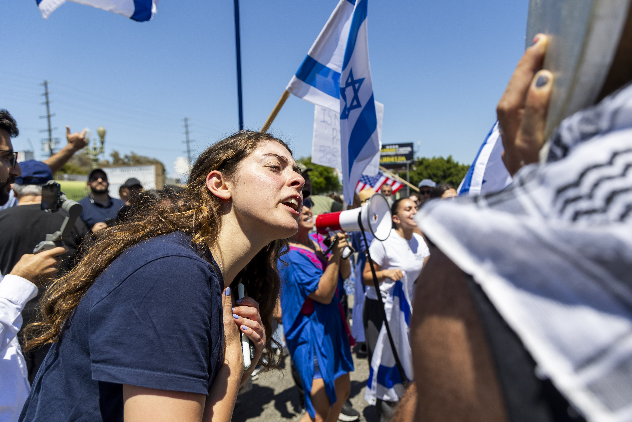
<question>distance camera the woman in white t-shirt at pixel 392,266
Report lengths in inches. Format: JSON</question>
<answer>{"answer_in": 125.0}</answer>
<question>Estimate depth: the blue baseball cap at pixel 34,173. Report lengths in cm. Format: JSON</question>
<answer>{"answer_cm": 291.3}</answer>
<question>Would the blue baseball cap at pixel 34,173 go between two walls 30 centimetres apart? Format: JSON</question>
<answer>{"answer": true}</answer>
